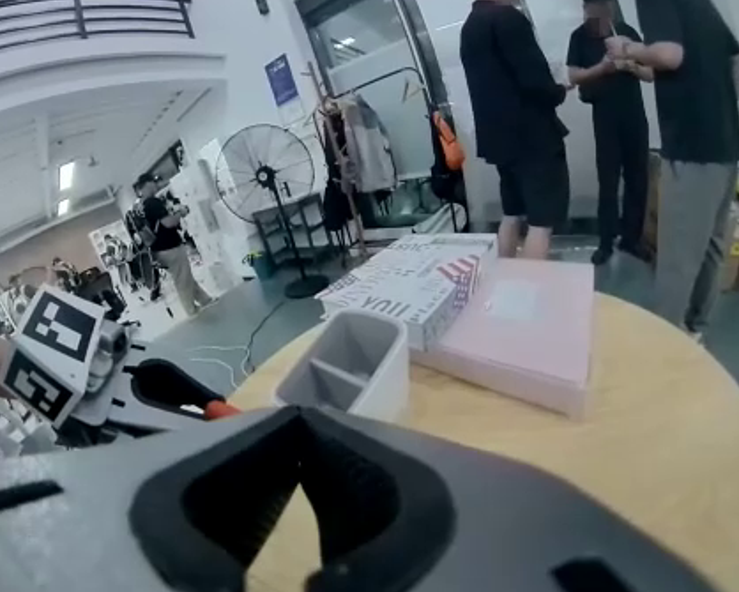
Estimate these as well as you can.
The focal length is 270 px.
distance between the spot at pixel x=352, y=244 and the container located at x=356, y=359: 252 cm
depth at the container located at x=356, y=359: 31 cm
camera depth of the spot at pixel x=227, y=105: 232 cm
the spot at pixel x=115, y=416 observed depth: 14 cm
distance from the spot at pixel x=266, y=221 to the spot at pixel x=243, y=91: 150 cm
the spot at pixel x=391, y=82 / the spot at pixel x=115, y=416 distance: 270 cm
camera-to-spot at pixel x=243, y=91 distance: 216 cm
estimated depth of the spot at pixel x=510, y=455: 21 cm
